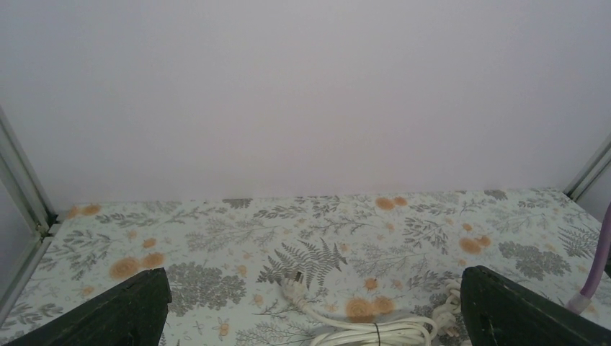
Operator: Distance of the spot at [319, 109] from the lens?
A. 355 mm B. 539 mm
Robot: B
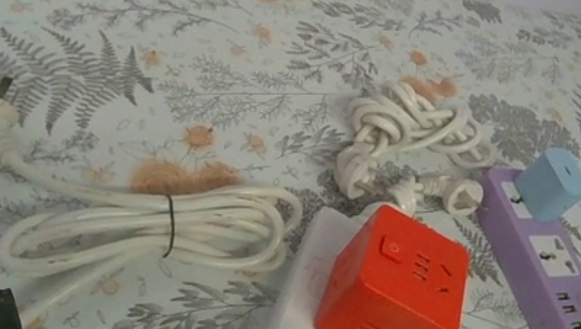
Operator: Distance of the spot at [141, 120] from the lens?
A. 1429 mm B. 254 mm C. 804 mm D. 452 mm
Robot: D
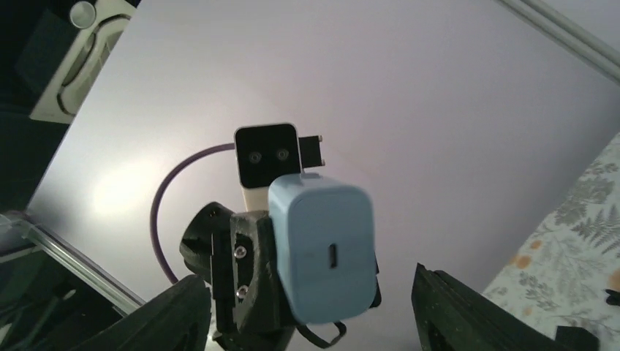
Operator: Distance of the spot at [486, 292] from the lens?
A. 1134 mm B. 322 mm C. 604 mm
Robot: C
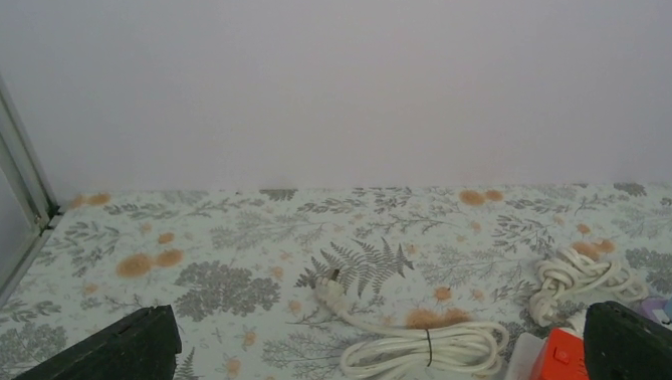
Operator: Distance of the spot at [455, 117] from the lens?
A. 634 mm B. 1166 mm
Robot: A
